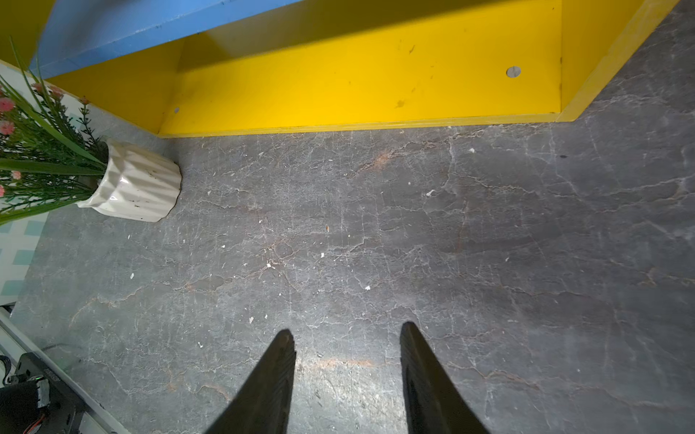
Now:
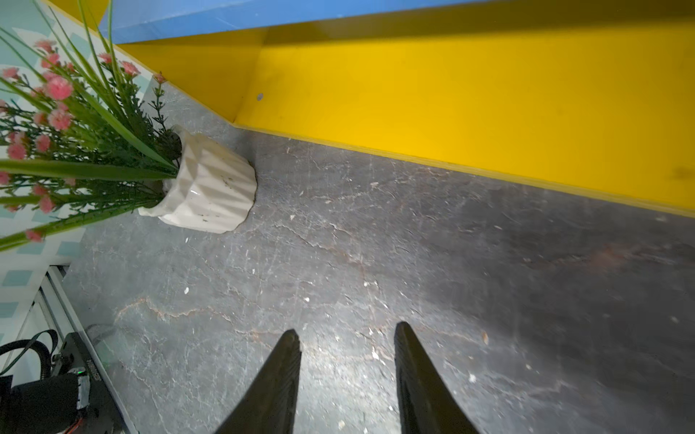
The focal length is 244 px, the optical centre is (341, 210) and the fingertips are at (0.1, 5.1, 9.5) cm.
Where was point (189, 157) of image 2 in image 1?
[115, 155]
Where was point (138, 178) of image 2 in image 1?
[73, 173]
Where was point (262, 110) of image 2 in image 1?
[179, 120]
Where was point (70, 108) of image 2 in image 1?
[13, 118]
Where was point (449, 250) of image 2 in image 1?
[306, 183]
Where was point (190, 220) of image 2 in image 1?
[123, 207]
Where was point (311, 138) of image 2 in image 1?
[217, 132]
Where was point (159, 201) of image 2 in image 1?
[93, 192]
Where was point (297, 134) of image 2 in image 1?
[207, 132]
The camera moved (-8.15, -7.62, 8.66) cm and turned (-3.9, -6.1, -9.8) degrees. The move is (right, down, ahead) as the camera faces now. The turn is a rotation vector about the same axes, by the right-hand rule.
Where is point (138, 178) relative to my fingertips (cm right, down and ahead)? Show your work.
Match in image 1: (73, 173)
Lens distortion: small
With the camera's turn undone = (73, 173) rotated by (3.9, 6.1, 9.8) degrees = (131, 121)
Parallax in y = 121 - 178 = -57 px
Pixels from centre = 121 - 210 = -89 px
Depth = (focal length * move down - pixels from centre * move ahead) / parallax = (244 * (-7.62) - (-89) * 8.66) / (-57) = (-1859.28 - (-770.74)) / (-57) = -1088.54 / (-57) = 19.1 cm
Right of the camera ≈ -15.9 cm
Down from the camera ≈ -2.3 cm
Offset = (right, down, depth) - fingertips = (-15.9, -2.3, 19.1) - (0.1, 5.1, 9.5) = (-16.0, -7.4, 9.6) cm
Between the fingers? no
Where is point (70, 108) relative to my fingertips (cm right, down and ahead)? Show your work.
Match in image 1: (13, 118)
Lens distortion: small
With the camera's turn undone = (13, 118) rotated by (3.9, 6.1, 9.8) degrees = (87, 63)
Parallax in y = 63 - 108 = -45 px
Pixels from centre = 63 - 210 = -147 px
Depth = (focal length * move down - pixels from centre * move ahead) / parallax = (244 * (-7.62) - (-147) * 8.66) / (-45) = (-1859.28 - (-1273.02)) / (-45) = -586.26 / (-45) = 13.0 cm
Right of the camera ≈ -14.6 cm
Down from the camera ≈ -5.1 cm
Offset = (right, down, depth) - fingertips = (-14.6, -5.1, 13.0) - (0.1, 5.1, 9.5) = (-14.7, -10.2, 3.5) cm
Between the fingers? no
